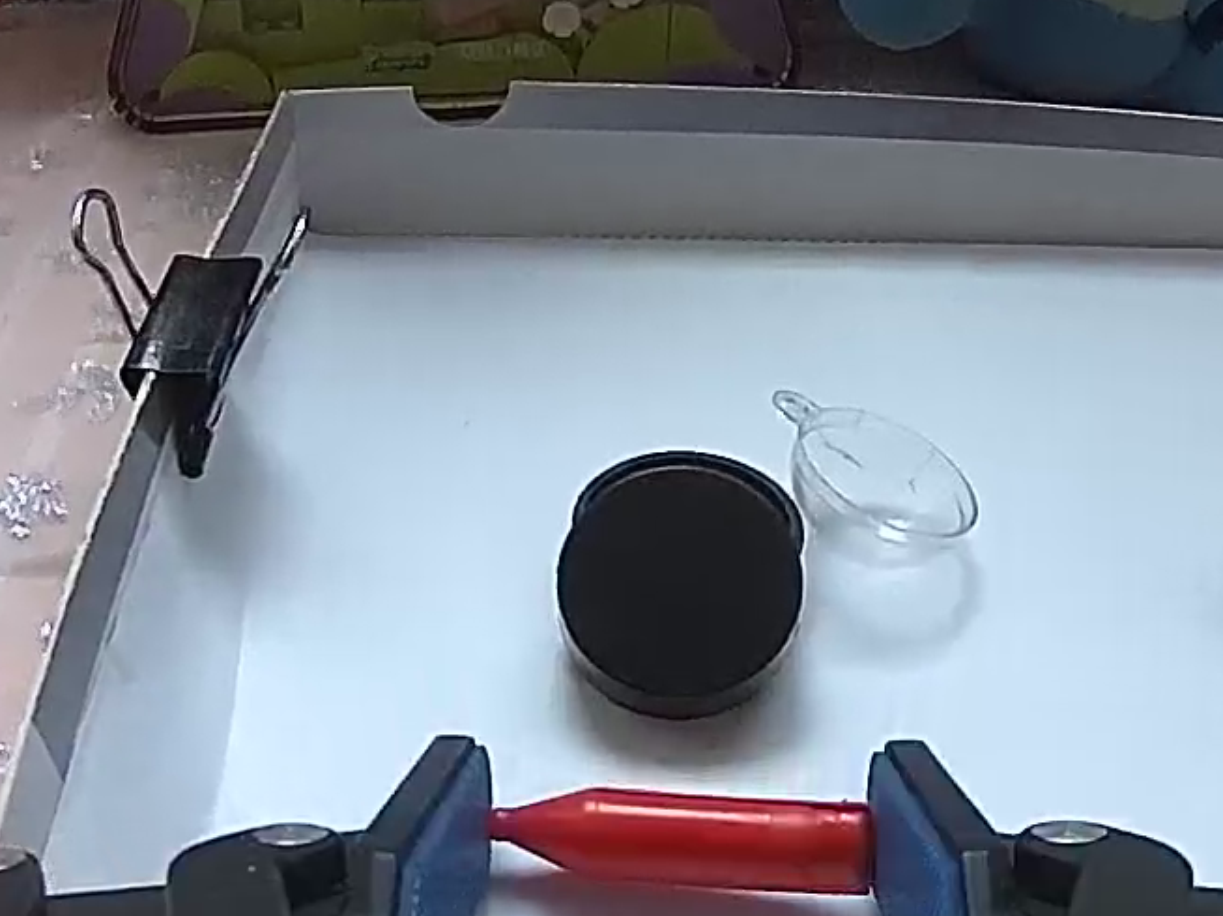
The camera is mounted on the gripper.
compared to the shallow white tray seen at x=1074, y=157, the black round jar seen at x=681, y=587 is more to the left in this shot.
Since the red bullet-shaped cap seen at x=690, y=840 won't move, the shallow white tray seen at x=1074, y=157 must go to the left in the image to meet it.
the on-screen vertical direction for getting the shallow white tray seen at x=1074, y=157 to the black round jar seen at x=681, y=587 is down
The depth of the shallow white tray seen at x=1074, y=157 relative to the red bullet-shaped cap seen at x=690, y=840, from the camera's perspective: farther.
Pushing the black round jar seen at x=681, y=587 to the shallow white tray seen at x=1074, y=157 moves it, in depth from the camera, farther
